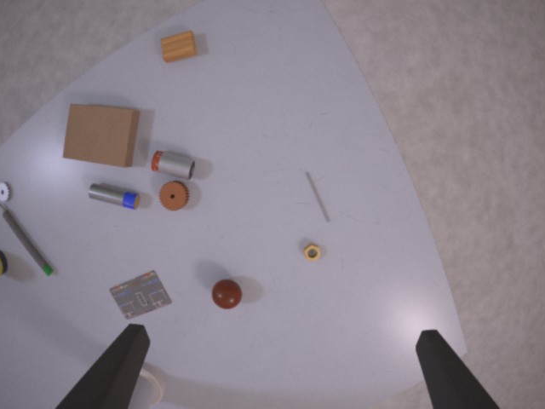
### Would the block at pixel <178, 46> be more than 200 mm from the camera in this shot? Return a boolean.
True

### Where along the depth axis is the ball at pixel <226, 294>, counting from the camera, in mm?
379

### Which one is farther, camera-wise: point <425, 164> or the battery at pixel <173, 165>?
point <425, 164>

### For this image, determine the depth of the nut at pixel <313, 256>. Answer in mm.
407

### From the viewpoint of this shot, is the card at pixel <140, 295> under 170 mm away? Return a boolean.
False

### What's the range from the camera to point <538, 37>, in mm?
1142

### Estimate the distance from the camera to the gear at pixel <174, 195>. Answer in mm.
397

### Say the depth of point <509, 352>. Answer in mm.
1416

